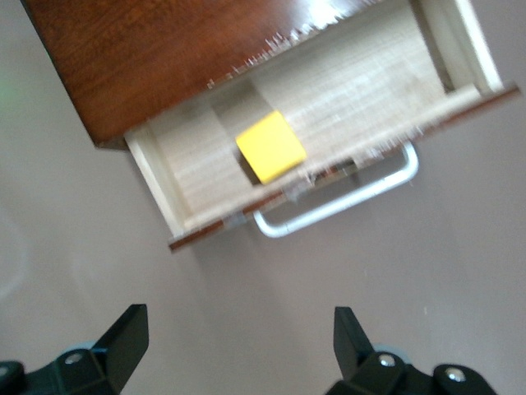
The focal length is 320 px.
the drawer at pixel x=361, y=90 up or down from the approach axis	up
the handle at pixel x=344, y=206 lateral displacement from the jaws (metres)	right 0.128
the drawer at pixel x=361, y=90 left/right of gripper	right
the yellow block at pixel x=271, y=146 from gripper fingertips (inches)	6.5
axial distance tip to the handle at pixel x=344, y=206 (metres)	0.295
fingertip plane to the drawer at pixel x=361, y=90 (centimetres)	17.7
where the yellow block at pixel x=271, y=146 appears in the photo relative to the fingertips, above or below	above
